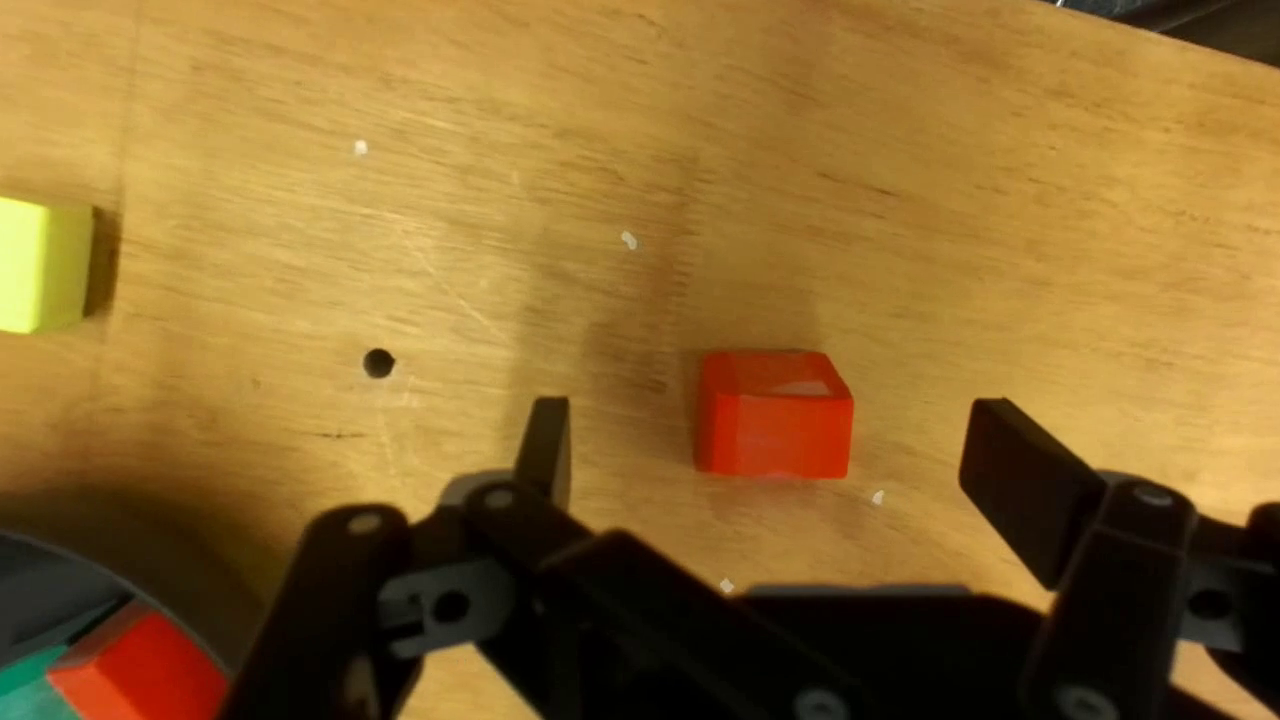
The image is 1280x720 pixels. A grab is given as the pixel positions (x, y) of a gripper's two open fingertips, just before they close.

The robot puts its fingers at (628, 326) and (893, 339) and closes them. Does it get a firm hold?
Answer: No

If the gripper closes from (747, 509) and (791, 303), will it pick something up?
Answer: Yes

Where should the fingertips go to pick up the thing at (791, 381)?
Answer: [[760, 487], [766, 322]]

